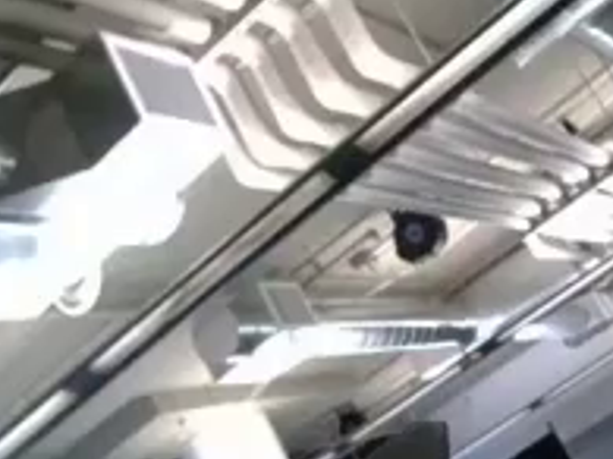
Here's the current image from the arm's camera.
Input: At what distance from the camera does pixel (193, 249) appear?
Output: 4.273 m
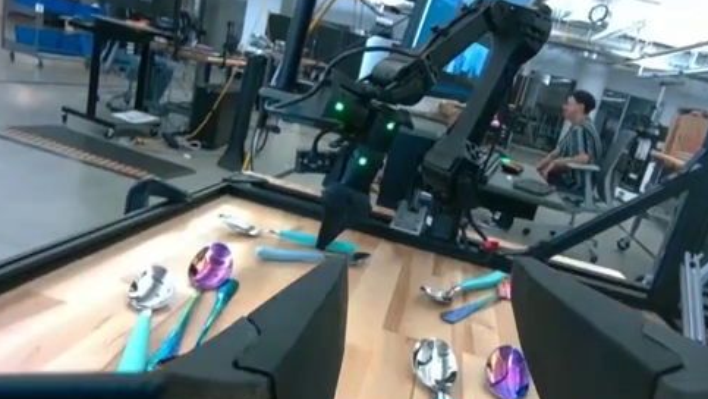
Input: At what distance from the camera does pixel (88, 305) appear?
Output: 0.439 m
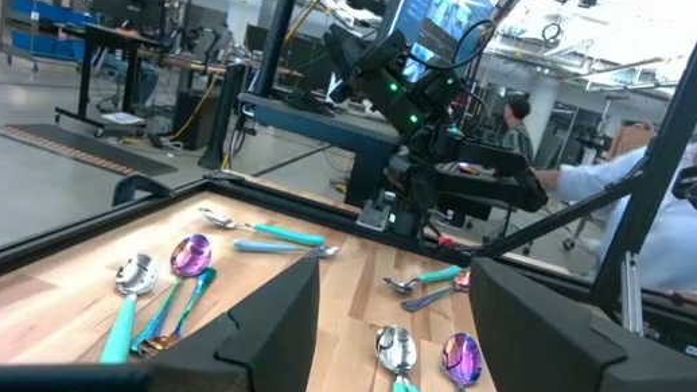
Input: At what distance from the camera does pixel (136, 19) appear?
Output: 4.080 m
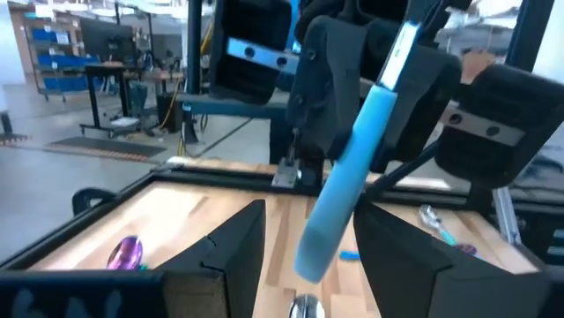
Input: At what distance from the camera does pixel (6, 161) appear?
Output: 3.009 m
